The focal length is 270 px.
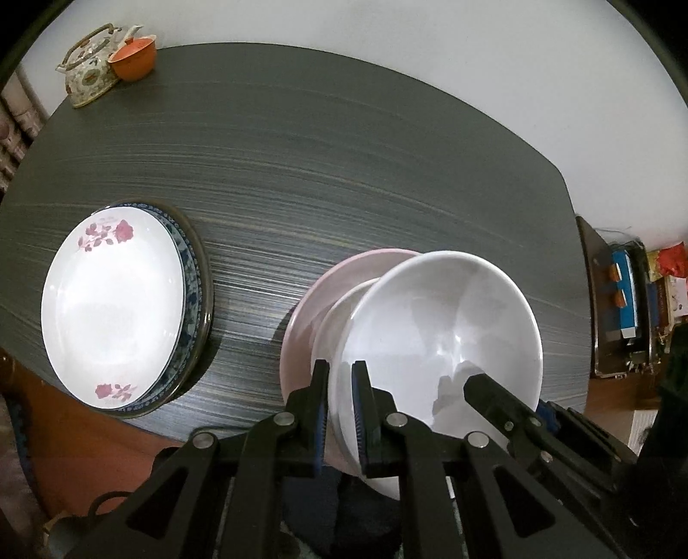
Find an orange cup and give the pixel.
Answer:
(133, 58)

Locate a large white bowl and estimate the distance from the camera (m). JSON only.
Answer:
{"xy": [443, 331], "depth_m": 0.146}

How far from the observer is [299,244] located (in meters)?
0.23

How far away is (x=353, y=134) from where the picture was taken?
0.911 ft

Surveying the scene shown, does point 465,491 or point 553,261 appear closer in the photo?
point 465,491

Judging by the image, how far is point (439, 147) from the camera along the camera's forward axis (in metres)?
0.31

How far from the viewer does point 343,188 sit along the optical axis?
0.26 metres

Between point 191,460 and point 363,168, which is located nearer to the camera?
point 191,460

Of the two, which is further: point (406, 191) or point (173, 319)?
point (406, 191)

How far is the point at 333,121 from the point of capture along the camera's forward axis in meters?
0.28

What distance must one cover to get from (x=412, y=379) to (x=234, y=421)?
0.483 feet

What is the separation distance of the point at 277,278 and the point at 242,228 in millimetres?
58

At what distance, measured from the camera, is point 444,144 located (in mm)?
319

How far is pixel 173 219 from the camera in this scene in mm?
180

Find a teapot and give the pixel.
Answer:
(88, 71)

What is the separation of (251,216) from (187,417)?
0.616 feet

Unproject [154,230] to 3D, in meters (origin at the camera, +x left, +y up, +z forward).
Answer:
(0.151, 0.053, 0.171)

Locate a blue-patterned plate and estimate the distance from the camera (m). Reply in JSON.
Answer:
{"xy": [191, 275], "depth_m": 0.176}

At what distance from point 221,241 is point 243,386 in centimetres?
12.7

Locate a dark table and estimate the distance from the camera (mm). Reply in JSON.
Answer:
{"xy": [344, 181], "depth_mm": 259}

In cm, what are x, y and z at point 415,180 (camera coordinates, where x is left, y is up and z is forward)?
(-8.8, 13.6, 28.5)

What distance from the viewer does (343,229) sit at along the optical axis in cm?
24.7
